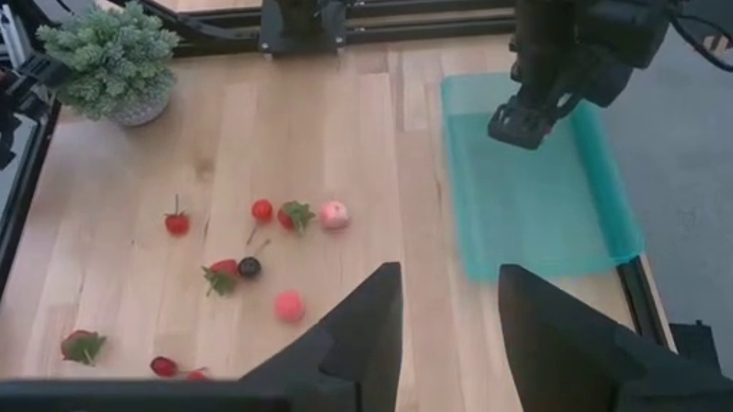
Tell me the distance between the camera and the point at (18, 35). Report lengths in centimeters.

~64.1 cm.

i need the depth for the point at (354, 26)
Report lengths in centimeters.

~70.7 cm.

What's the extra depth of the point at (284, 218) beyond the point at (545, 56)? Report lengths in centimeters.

~11.7 cm.

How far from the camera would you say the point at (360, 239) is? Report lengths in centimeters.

~55.9 cm.

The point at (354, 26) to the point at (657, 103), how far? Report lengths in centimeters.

~142.9 cm.

